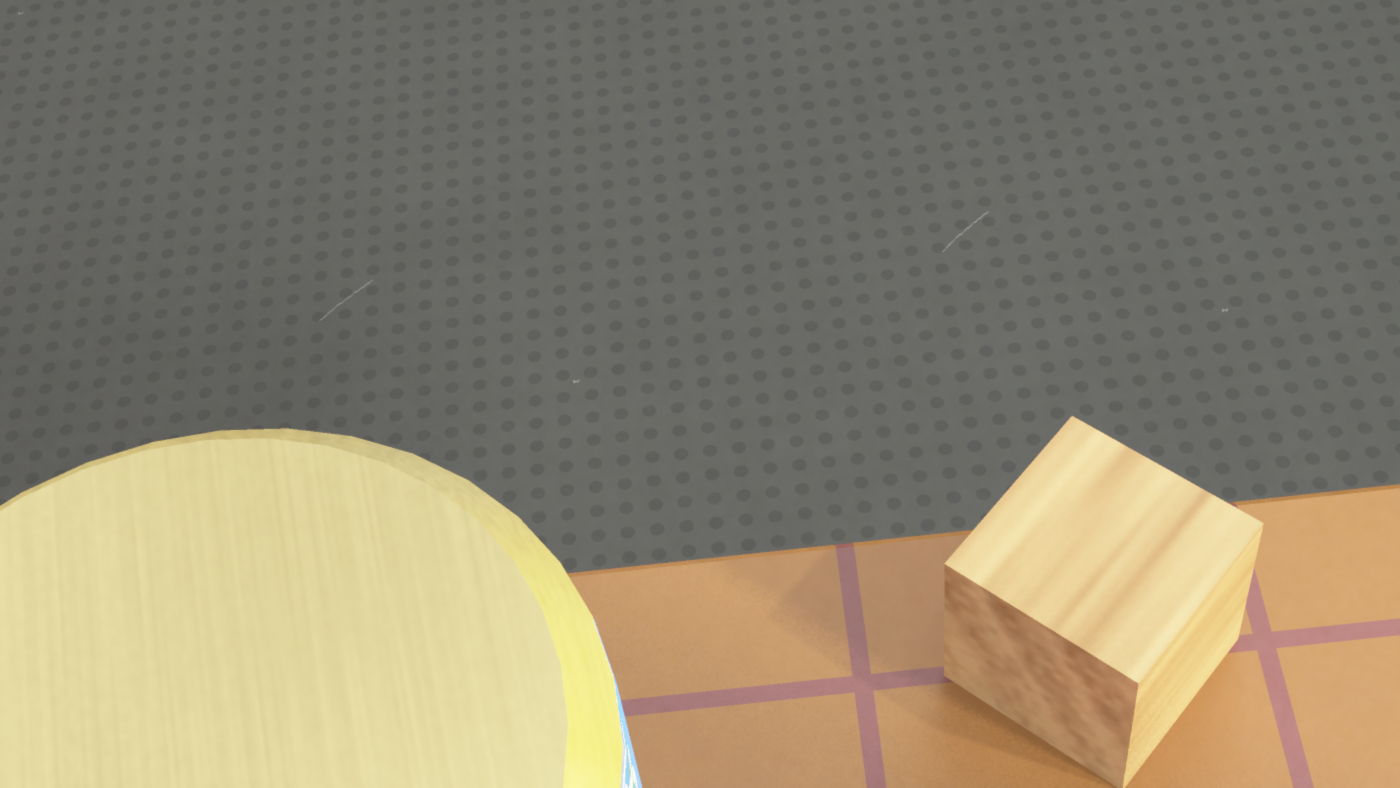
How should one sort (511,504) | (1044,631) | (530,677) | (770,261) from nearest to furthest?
(530,677)
(1044,631)
(511,504)
(770,261)

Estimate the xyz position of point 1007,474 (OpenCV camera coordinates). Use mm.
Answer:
(159, 42, 1088)

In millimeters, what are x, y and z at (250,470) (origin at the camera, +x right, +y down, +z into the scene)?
(-41, 7, 191)

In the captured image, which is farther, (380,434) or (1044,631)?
(380,434)

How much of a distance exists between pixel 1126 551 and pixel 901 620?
42 mm

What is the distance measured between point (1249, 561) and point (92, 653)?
0.517ft

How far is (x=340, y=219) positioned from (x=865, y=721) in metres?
0.98

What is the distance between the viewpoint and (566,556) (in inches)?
42.59

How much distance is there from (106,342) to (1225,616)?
39.50 inches

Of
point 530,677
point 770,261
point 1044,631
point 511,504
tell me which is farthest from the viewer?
point 770,261

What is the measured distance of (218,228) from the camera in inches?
48.94

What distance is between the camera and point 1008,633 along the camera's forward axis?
275mm

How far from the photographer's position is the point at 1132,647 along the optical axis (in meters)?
0.26

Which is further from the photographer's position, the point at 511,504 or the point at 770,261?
the point at 770,261

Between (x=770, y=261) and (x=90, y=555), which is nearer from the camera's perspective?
(x=90, y=555)

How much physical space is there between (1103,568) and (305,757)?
0.425 feet

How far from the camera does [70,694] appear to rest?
179mm

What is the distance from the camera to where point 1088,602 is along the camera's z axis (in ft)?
0.88

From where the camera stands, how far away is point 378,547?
0.607ft

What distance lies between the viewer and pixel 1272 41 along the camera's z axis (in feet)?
4.13

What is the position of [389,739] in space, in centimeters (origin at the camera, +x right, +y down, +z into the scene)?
(-2.6, 2.8, 17.3)

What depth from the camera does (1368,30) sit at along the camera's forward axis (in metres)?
1.26
